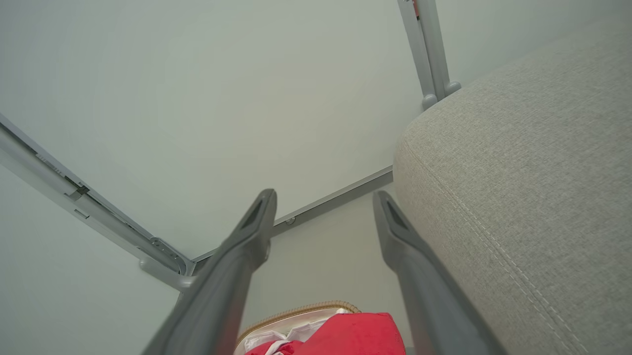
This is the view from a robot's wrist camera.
nearer the camera, the seat at (533, 197) or the point at (184, 280): The seat at (533, 197)
sensor-to-point at (358, 64) distance: 0.593 metres
the point at (80, 338) depth value: 0.497 metres
line length the point at (573, 288) to the point at (98, 213): 0.967 metres
closer: the point at (98, 213) or the point at (468, 198): The point at (468, 198)
the point at (434, 119)/the point at (573, 288) closer to camera: The point at (573, 288)
true distance the seat at (533, 197) to the point at (434, 119): 0.192 metres
